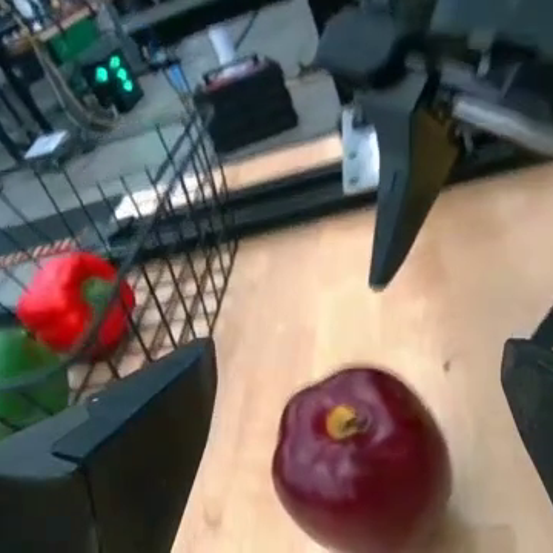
Query: Which of the shiny red pepper near (68, 292) or the dark red apple would come nearer the other if slid rightward in the camera's view?
Result: the shiny red pepper
Query: Is the list [the dark red apple, the shiny red pepper near (68, 292)] already sorted by image x from smallest to largest, with x growing rightward?
Result: no
Query: Would the camera flash's light be weaker by the time it reached the dark red apple than at the shiny red pepper near (68, 292)?
Result: no
